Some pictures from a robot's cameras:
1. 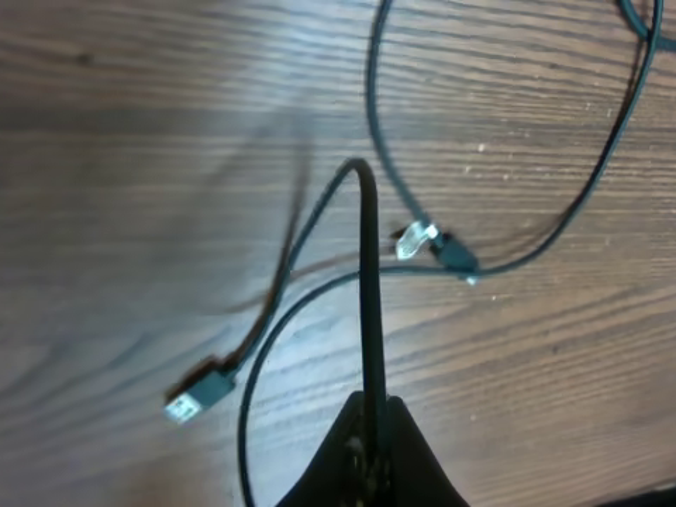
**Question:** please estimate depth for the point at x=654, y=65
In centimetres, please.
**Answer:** 19.0cm

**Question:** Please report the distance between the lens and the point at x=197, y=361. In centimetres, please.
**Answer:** 20.7cm

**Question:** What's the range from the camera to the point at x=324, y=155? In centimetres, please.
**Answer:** 17.9cm

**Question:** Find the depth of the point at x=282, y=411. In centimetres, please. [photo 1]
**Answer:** 23.0cm

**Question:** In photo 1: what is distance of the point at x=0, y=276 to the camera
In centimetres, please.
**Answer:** 17.4cm

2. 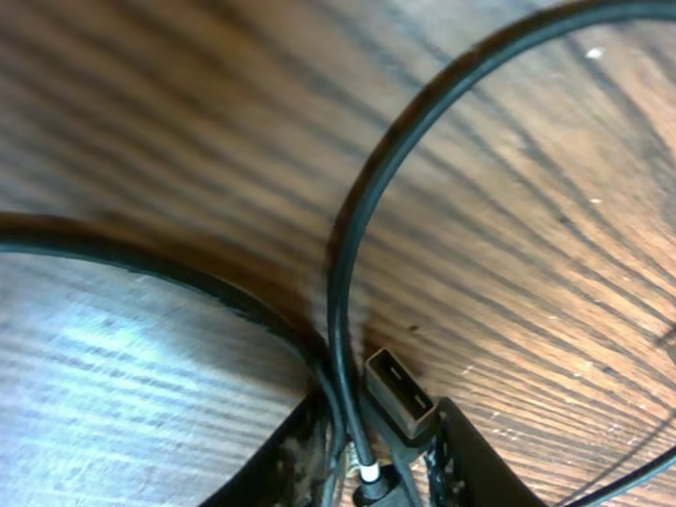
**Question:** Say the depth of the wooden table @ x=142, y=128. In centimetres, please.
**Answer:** 6.0cm

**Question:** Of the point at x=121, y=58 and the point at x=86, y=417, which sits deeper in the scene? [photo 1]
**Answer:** the point at x=86, y=417

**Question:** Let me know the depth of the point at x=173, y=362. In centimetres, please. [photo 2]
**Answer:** 8.1cm

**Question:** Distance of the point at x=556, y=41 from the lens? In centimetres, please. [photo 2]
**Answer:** 6.0cm

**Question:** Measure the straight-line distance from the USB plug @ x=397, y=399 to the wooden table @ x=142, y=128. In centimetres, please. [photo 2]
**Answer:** 5.8cm

